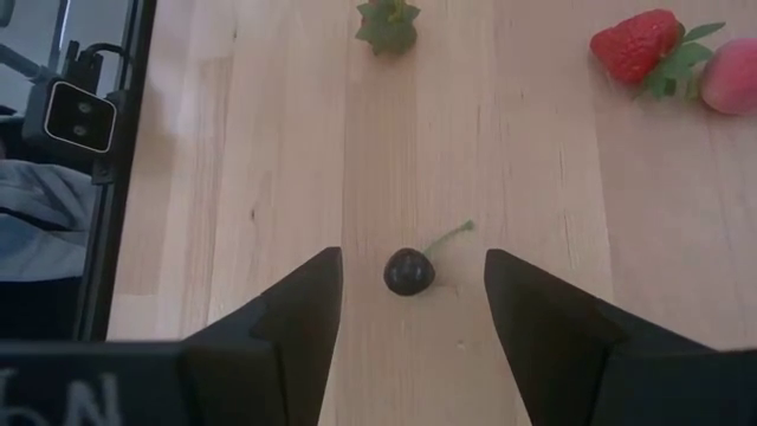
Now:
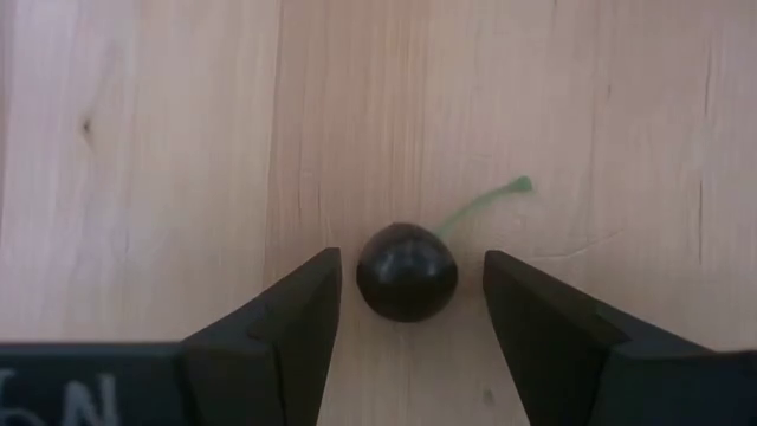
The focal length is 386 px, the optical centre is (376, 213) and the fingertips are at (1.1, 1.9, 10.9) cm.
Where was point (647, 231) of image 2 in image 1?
[539, 243]
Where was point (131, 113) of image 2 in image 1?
[274, 205]
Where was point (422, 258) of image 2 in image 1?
[414, 265]
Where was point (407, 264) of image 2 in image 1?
[406, 267]
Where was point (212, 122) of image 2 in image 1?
[313, 208]
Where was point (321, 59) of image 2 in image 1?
[365, 170]
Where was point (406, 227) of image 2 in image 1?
[407, 249]
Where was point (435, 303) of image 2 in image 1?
[422, 287]
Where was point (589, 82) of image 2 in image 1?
[499, 169]
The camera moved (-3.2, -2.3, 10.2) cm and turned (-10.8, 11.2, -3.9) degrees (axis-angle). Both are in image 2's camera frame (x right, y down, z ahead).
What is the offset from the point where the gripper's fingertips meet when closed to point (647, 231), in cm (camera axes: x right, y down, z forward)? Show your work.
Match in image 1: (539, 243)
Lens distortion: small
With the camera's turn undone = (539, 243) rotated by (10.8, -11.2, 3.9) degrees = (456, 178)
Disparity in x = 456 − 647 = -191 px
Pixels from centre = 456 − 376 = 80 px
Depth = (focal length × move right − pixels from centre × move ahead) / disparity = (386 × (-3.2) − 80 × 10.2) / (-191) = (-1235.2 − 816) / (-191) = -2051.2 / (-191) = 10.7 cm
Right of the camera = (x − centre x) × depth / focal length = (647 − 376) × 10.7 / 386 = 7.5 cm
Down from the camera = (y − centre y) × depth / focal length = (231 − 213) × 10.7 / 386 = 0.5 cm
From the fingertips = (right, down, depth) − fingertips = (7.5, 0.5, 10.7) − (1.1, 1.9, 10.9) = (6.4, -1.4, -0.2) cm
If I closed now, would that point be between the fingertips? no
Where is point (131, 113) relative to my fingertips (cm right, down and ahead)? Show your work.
Match in image 1: (274, 205)
Lens distortion: small
With the camera's turn undone = (274, 205) rotated by (10.8, -11.2, 3.9) degrees = (187, 117)
Disparity in x = 187 − 131 = 56 px
Pixels from centre = 187 − 376 = -189 px
Depth = (focal length × move right − pixels from centre × move ahead) / disparity = (386 × (-3.2) − (-189) × 10.2) / 56 = (-1235.2 − (-1927.8)) / 56 = 692.6 / 56 = 12.4 cm
Right of the camera = (x − centre x) × depth / focal length = (131 − 376) × 12.4 / 386 = -7.9 cm
Down from the camera = (y − centre y) × depth / focal length = (113 − 213) × 12.4 / 386 = -3.2 cm
From the fingertips = (right, down, depth) − fingertips = (-7.9, -3.2, 12.4) − (1.1, 1.9, 10.9) = (-9.0, -5.1, 1.5) cm
If I closed now, would that point be between the fingertips? no
